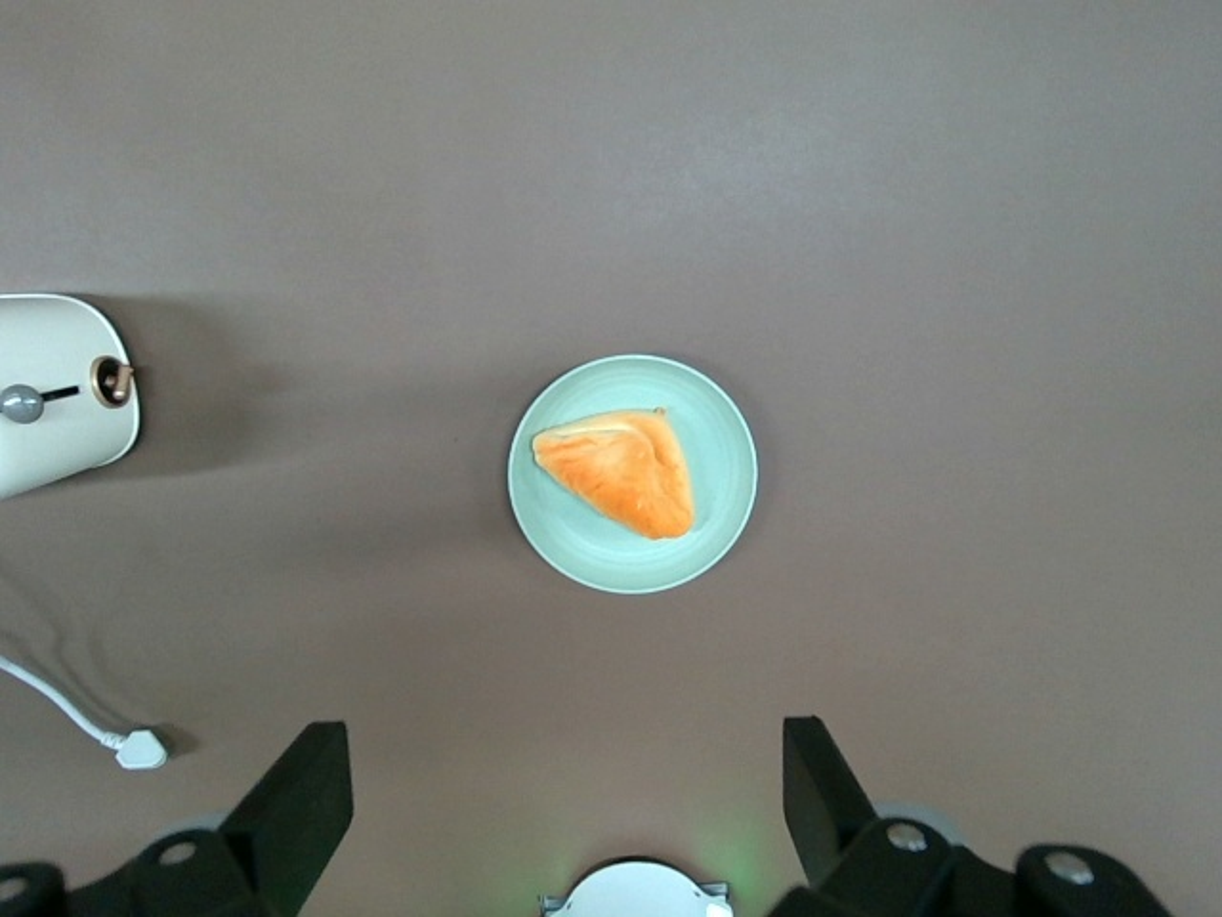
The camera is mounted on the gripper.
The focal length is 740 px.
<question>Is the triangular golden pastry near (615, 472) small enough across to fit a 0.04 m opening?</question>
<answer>no</answer>
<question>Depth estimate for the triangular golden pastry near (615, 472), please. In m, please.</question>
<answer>0.569 m</answer>
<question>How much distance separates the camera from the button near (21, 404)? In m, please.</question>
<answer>0.450 m</answer>
